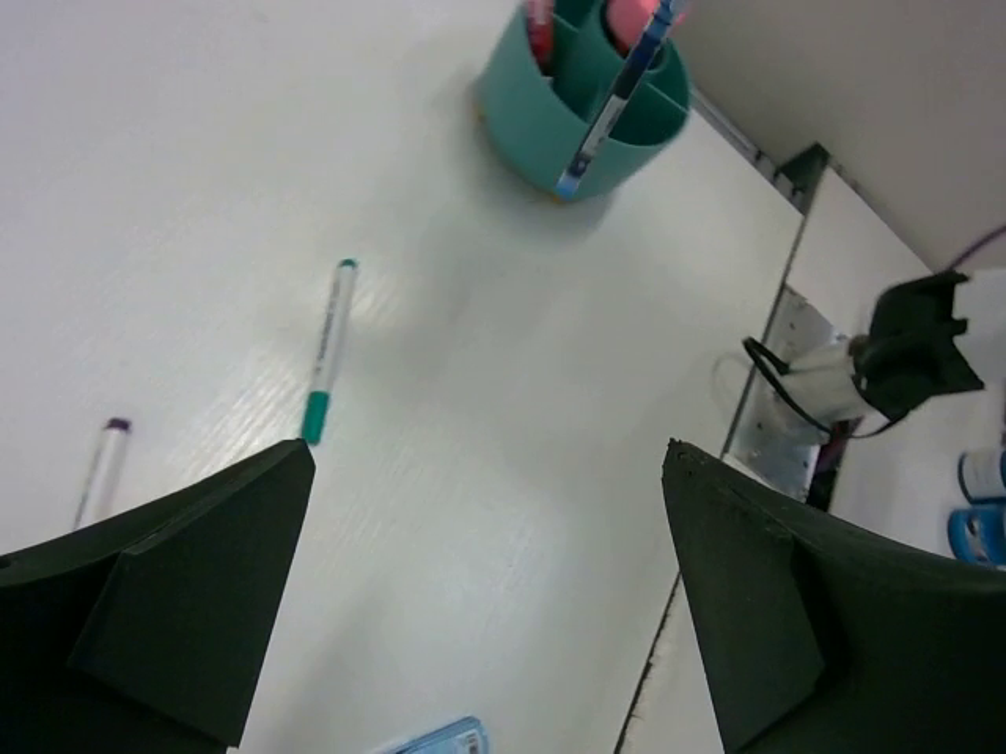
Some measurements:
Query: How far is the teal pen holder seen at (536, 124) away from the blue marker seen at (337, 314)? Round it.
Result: 0.19 metres
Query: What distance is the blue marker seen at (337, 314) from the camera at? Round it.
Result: 0.39 metres
